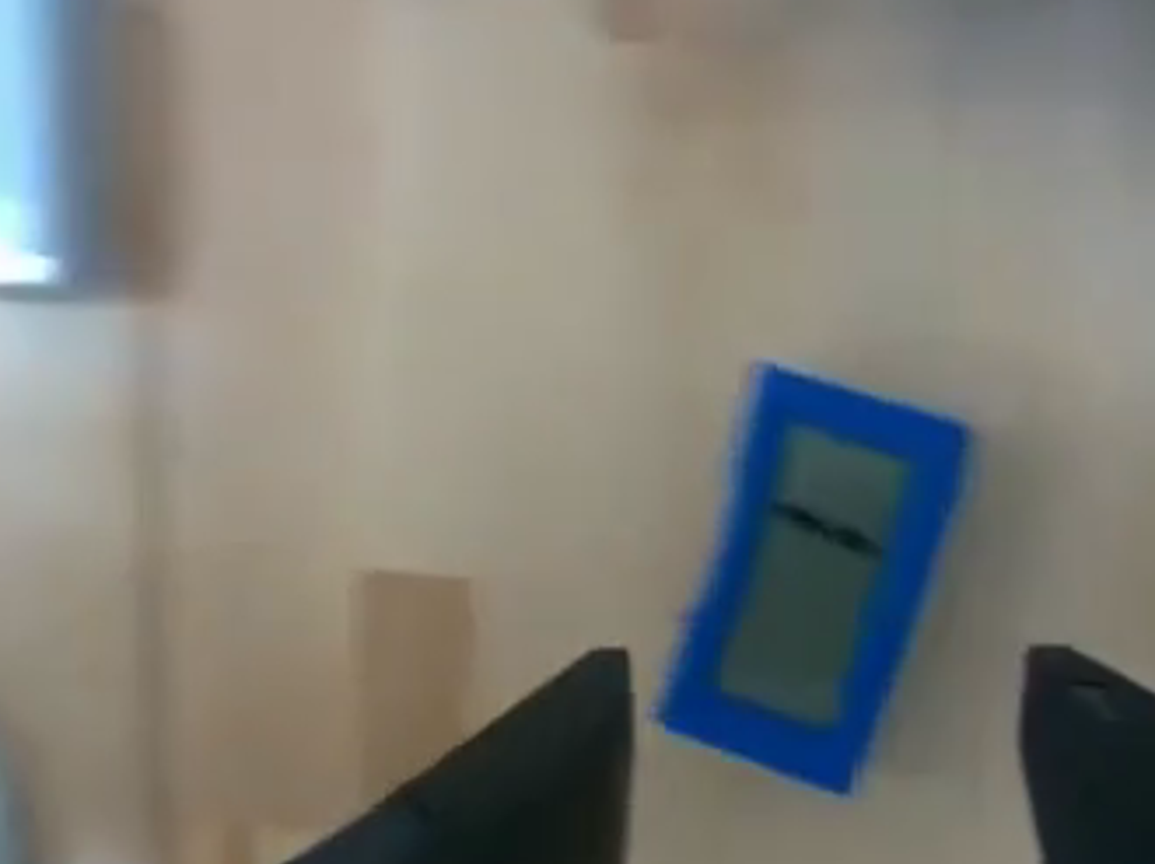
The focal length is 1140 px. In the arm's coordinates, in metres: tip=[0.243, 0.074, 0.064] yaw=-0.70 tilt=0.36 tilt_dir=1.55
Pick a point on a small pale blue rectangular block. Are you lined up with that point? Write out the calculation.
Small pale blue rectangular block: at (1, 12)
Spot straight below the gripper: (905, 579)
Offset right in the image ≈ -0.169 m
Offset up in the image ≈ 0.104 m
Image right, in the arm's axes = (cos(yaw), sin(yaw)) = (cos(-0.70), sin(-0.70)) = (0.765, -0.644)
Image up, in the arm's axes = (-sin(yaw), cos(yaw)) = (0.644, 0.765)
Move = offset right · image right + offset up · image up = -0.169 · (0.765, -0.644) + 0.104 · (0.644, 0.765) = (-0.062, 0.188) m
New position = tip + move = (0.243, 0.074) + (-0.062, 0.188) = (0.181, 0.262) m
Distance to move = √((-0.062)² + 0.188²) = 0.198 m
Lined up (within 0.02 m)? 0.198 ≥ 0.02, so no
